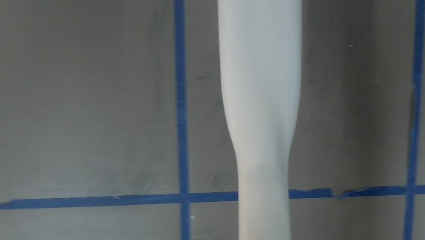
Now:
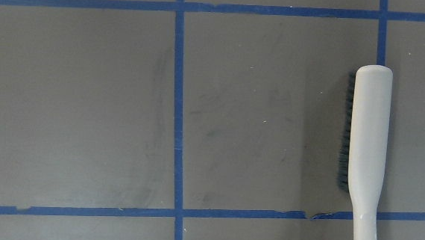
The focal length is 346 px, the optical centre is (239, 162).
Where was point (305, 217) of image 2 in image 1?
[332, 195]
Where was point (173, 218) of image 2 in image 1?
[178, 205]
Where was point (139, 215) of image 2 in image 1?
[138, 203]
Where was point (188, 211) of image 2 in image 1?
[195, 196]
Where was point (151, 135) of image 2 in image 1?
[148, 107]
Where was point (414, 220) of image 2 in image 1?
out of view
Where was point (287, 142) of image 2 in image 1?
[309, 108]
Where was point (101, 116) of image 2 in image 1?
[86, 86]
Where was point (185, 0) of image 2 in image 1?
out of view
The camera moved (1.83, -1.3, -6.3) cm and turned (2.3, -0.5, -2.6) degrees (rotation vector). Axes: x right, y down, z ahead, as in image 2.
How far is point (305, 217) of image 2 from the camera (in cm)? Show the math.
Match in image 1: (332, 195)
Lens distortion: small
Without the rotation = (332, 195) rotated by (-2.3, 0.5, 2.6) degrees = (334, 213)
Parallax in x = 334 - 305 = 29 px
Pixels from centre = 334 - 239 = 95 px
Depth = (focal length * move right - pixels from centre * move ahead) / parallax = (346 * 1.83 - 95 * (-6.3)) / 29 = (633.18 - (-598.5)) / 29 = 1231.68 / 29 = 42.5 cm
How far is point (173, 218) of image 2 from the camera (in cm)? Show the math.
Match in image 1: (178, 205)
Lens distortion: small
Without the rotation = (178, 205) rotated by (-2.3, 0.5, 2.6) degrees = (179, 216)
Parallax in x = 179 - 173 = 6 px, too small to triangulate
Depth: about 41.3 cm
